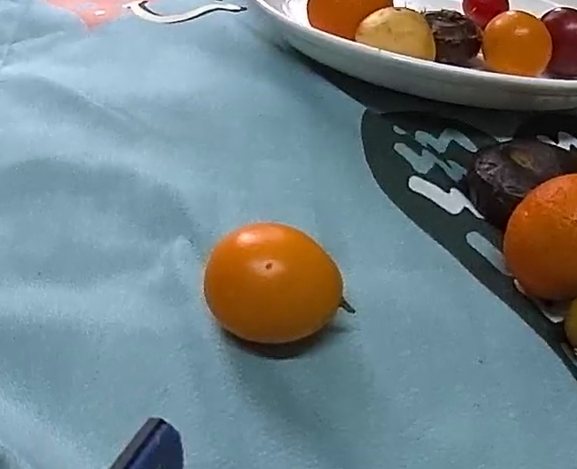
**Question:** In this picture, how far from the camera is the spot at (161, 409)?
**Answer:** 14.6 centimeters

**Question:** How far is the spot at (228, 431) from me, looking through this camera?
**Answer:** 14.1 centimeters

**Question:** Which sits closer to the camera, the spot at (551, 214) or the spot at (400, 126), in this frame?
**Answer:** The spot at (551, 214)

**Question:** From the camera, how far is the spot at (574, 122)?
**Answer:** 25.4 centimeters

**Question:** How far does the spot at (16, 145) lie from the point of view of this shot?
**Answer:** 23.1 centimeters

